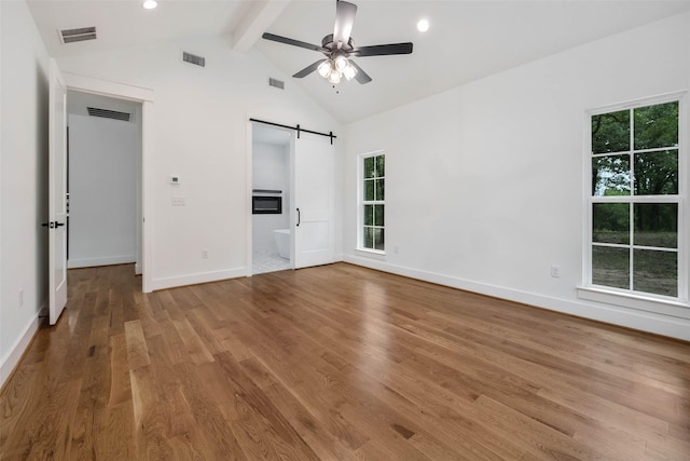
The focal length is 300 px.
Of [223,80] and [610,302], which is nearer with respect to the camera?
[610,302]

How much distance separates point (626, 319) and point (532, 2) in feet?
10.0

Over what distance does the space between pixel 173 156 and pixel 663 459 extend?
16.5ft

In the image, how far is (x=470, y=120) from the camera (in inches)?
152

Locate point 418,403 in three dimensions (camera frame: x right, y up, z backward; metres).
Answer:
(0.42, -0.97, -1.66)

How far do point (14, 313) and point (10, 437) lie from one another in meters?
1.13

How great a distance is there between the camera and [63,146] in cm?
304

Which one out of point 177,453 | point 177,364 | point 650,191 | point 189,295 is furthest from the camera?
point 189,295

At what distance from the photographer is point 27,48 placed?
238 centimetres

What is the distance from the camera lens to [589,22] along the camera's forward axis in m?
2.71

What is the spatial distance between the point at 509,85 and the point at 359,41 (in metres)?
1.96

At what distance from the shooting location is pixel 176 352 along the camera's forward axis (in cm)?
224

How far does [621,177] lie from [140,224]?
6410mm

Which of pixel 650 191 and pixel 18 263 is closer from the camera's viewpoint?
pixel 18 263

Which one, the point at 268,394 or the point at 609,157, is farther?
the point at 609,157

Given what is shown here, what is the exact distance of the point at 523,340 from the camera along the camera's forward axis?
247 centimetres

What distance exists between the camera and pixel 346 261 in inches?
233

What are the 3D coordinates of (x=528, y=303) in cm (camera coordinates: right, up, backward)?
(209, -83, -336)

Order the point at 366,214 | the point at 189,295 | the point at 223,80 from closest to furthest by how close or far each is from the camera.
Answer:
1. the point at 189,295
2. the point at 223,80
3. the point at 366,214

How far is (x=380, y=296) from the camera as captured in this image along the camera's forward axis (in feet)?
12.2

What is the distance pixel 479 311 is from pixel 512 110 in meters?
2.35

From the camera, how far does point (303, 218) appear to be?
540 centimetres

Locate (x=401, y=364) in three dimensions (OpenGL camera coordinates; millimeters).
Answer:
(398, -940, -2078)
